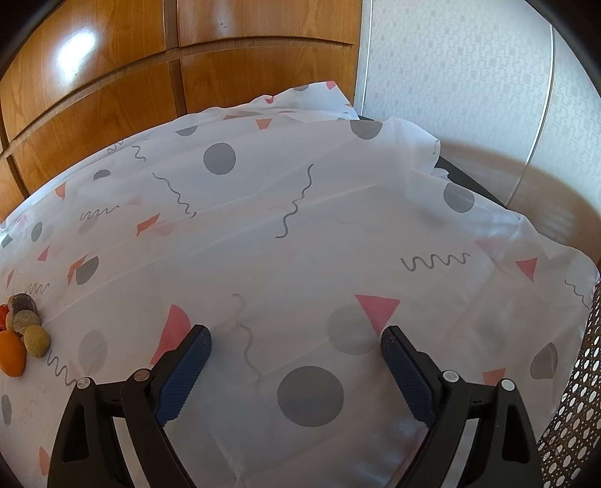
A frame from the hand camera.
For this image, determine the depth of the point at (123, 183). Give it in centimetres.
20.0 cm.

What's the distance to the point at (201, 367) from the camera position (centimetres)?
9.5 cm.

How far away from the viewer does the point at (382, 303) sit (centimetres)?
12.8 cm.

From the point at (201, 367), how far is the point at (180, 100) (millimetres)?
423 mm.

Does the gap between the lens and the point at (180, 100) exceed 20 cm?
Yes.

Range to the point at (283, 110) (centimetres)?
30.3 cm.

